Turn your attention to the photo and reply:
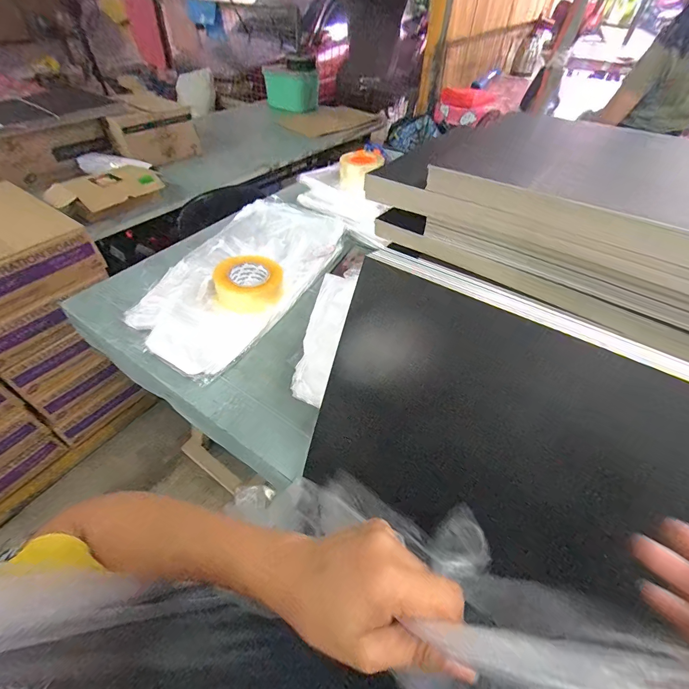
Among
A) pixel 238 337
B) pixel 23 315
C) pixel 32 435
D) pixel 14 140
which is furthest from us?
pixel 14 140

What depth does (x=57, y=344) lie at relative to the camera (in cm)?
116.6

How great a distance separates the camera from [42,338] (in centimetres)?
112.7

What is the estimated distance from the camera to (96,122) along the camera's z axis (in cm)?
160.6

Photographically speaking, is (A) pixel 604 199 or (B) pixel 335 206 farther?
(A) pixel 604 199

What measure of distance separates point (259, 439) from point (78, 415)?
119.3 centimetres

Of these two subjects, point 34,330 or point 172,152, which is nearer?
point 34,330

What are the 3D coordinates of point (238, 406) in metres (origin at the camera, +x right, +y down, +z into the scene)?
(-0.173, 0.101, 0.560)

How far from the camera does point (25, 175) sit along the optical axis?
1.667 metres

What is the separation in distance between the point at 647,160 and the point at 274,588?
1.627 m

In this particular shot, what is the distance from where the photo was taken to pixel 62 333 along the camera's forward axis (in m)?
1.157

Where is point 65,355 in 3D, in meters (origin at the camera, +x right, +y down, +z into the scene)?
(-0.972, 0.039, 1.199)

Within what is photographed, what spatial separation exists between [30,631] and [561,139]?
1.792 metres

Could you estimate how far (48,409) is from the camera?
4.030ft

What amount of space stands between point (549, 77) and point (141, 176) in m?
1.922

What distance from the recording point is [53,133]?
1.440 meters

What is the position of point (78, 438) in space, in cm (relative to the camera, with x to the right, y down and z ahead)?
(-105.8, 37.2, 136.6)

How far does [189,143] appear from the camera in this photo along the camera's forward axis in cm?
175.0

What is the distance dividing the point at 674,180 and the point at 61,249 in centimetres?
197.4

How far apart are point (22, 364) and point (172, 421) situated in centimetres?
58.6

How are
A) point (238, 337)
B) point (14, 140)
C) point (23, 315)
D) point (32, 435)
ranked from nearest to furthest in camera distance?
point (238, 337), point (23, 315), point (32, 435), point (14, 140)

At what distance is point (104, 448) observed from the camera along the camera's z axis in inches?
59.47

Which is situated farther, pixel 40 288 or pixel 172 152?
pixel 172 152
